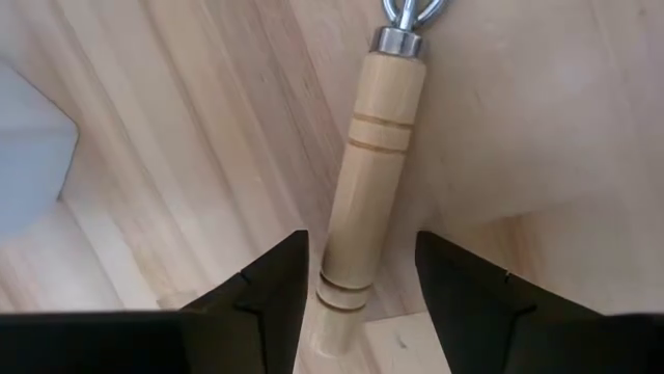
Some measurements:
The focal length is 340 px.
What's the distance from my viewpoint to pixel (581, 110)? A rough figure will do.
approx. 8 centimeters
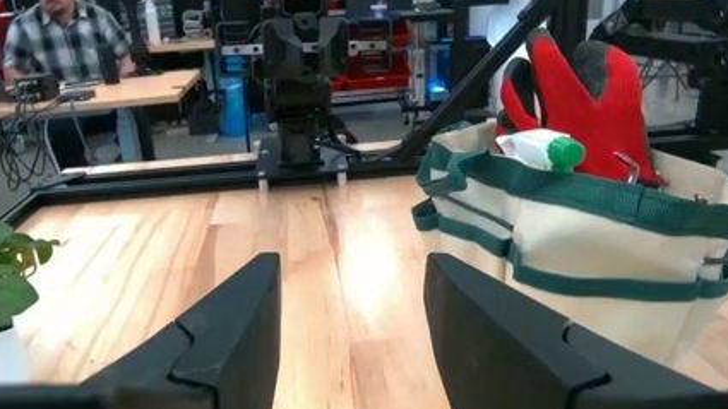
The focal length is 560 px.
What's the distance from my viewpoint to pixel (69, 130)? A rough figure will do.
approx. 217 centimeters
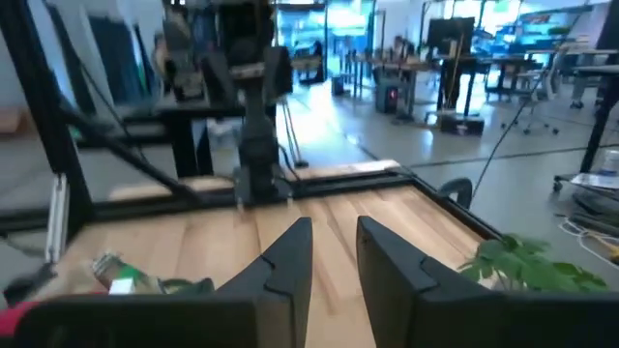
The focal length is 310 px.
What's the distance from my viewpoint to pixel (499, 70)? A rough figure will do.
approx. 493 centimeters
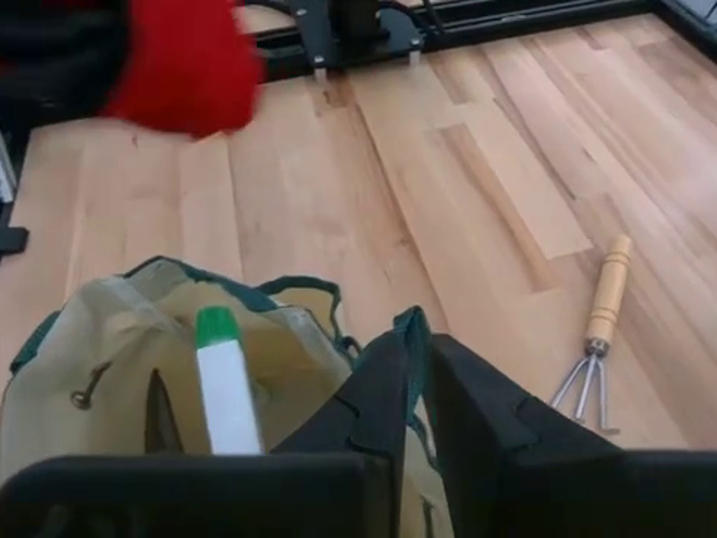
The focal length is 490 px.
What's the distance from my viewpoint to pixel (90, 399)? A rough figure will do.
approx. 21 centimeters
